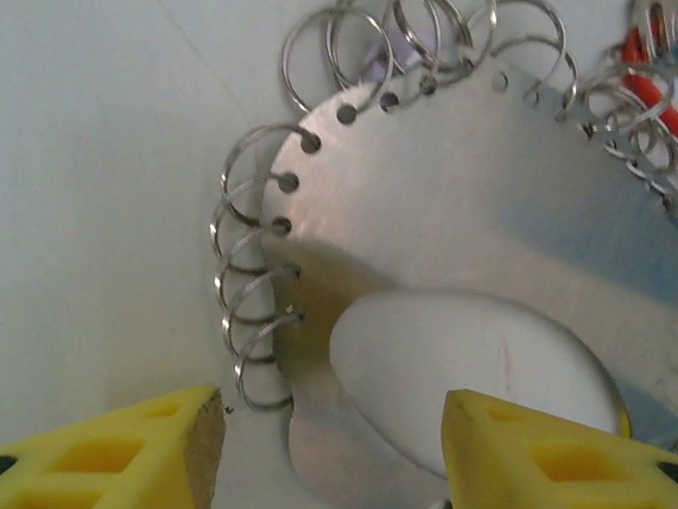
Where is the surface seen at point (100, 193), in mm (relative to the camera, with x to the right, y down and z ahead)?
(-46, -12, 88)

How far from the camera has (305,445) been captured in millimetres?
116

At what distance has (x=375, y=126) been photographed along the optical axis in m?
0.11

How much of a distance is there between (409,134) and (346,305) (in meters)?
0.04

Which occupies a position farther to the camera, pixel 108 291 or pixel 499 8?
pixel 499 8

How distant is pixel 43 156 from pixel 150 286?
3.1 cm

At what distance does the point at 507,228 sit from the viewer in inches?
4.93

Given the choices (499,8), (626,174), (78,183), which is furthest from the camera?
(626,174)

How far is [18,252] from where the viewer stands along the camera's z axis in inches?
3.34

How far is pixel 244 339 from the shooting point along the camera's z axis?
10.4 cm

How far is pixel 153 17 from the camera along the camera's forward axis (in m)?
0.09

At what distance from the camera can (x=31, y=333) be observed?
0.289 ft

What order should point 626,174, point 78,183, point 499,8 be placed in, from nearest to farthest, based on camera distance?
point 78,183, point 499,8, point 626,174

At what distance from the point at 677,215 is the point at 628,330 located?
3.8 centimetres

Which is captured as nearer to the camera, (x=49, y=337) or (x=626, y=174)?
(x=49, y=337)

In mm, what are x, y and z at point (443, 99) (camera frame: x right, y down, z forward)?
(25, -37, 112)

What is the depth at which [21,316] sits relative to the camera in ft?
0.28

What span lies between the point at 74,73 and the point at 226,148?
30 mm

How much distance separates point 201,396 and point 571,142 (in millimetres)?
113

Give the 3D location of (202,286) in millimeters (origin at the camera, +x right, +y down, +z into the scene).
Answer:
(-29, 7, 98)

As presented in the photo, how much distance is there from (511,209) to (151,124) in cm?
9.0

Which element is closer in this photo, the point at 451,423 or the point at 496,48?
the point at 451,423

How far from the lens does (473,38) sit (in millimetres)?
111
